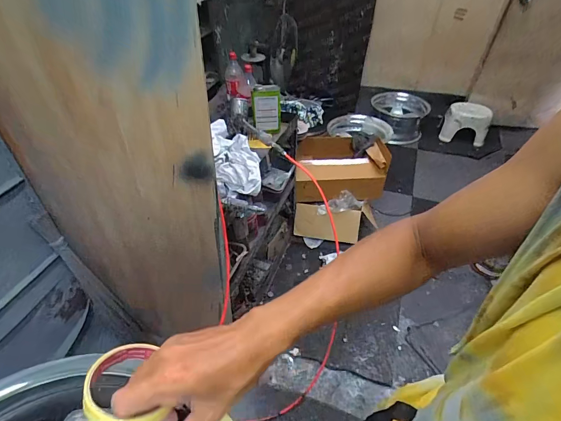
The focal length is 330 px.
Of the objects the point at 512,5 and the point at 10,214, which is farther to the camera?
the point at 512,5

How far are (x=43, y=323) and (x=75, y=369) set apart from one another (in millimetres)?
1054

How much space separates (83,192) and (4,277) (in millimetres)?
405

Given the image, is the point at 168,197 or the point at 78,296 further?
the point at 78,296

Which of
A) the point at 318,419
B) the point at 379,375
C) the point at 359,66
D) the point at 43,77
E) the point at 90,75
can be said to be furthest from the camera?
the point at 359,66

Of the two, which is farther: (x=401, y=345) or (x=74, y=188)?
(x=401, y=345)

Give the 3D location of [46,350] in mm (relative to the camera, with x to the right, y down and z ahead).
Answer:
(-878, 524, 1206)

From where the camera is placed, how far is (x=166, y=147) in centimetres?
69.2

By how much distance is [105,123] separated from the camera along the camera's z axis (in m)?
0.70

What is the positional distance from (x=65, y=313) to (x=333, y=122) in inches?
70.13

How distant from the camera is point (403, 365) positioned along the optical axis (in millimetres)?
1305

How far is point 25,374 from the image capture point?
0.36m

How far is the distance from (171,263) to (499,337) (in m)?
0.89

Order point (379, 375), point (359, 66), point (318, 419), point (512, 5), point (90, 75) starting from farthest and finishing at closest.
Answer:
point (359, 66), point (512, 5), point (379, 375), point (318, 419), point (90, 75)

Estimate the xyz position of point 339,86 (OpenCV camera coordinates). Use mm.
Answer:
(443, -943, 2538)

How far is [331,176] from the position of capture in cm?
157.4

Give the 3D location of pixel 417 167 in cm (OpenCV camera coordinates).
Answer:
(92.4, -29.2, 227.1)

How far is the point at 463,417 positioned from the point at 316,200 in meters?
1.41

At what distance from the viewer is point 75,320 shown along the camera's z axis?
1251 mm

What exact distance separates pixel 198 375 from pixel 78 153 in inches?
29.67

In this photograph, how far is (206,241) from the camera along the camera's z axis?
2.890 ft

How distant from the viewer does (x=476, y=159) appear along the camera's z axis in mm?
2310

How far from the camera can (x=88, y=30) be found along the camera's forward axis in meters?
0.61
